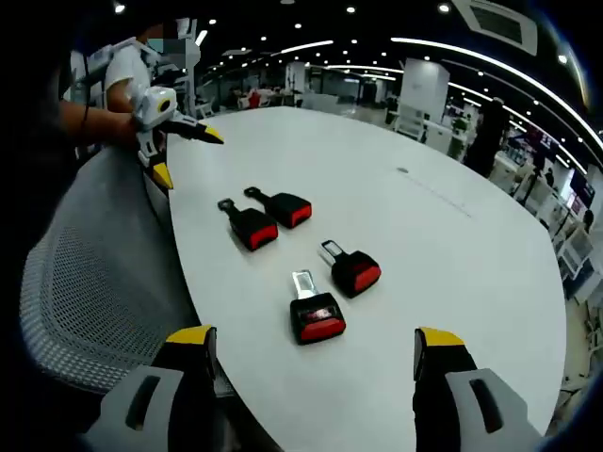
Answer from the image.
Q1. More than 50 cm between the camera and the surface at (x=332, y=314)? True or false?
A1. False.

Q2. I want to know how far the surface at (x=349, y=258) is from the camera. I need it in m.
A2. Around 0.252 m.

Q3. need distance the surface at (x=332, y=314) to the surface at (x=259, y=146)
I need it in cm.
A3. Around 64.0 cm.

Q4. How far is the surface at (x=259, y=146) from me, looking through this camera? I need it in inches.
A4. Around 25.9 in.

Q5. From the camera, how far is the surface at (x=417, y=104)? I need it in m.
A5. Around 3.852 m.

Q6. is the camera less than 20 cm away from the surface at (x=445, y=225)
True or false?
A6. False.

